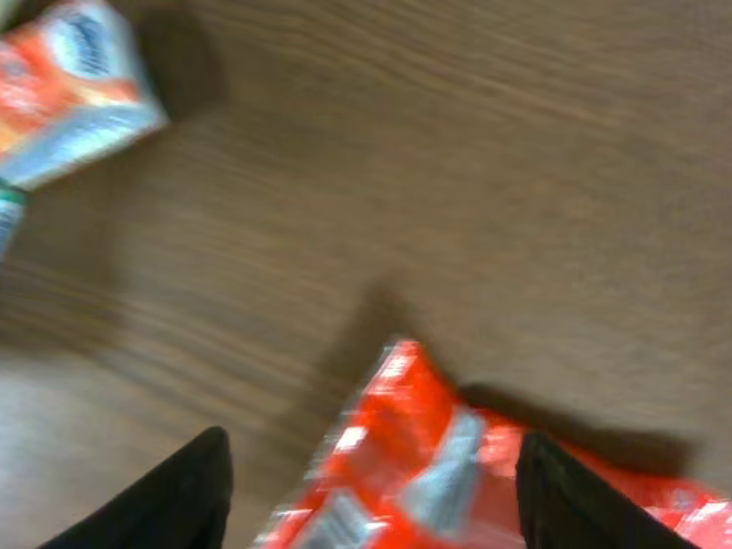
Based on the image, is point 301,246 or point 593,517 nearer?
point 593,517

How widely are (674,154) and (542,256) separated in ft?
0.241

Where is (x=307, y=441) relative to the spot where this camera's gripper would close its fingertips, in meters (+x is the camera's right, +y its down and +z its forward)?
(-0.026, 0.038, 0.120)

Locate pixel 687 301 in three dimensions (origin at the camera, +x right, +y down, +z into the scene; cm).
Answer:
(13.7, 1.1, 20.8)

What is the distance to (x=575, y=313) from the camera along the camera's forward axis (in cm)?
21.1

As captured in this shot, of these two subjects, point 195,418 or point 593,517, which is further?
point 195,418

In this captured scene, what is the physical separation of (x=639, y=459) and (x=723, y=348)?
5.9cm

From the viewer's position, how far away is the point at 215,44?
0.750 ft

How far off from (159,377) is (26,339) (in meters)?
0.065

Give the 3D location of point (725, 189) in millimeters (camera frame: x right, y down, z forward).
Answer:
(156, -37, 210)

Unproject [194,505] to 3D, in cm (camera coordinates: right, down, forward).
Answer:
(-2.7, 3.6, 7.7)

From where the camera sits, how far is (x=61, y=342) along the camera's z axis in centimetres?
22.4

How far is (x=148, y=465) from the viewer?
218mm

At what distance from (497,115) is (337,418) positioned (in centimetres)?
15.1

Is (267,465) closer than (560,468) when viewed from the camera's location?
No

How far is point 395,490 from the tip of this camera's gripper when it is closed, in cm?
11.0

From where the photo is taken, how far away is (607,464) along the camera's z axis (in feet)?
0.674

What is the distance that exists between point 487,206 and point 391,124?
0.185ft

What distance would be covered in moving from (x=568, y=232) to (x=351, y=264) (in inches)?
3.75

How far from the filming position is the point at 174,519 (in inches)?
2.76

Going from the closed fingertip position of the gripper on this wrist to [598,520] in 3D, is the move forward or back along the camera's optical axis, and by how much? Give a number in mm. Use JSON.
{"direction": "back", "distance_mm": 33}

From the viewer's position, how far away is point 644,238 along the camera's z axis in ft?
0.692

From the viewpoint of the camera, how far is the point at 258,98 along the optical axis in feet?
0.740

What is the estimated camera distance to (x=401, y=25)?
22.4cm

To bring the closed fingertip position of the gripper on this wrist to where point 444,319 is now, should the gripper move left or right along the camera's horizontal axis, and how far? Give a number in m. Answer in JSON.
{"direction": "right", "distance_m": 0.033}
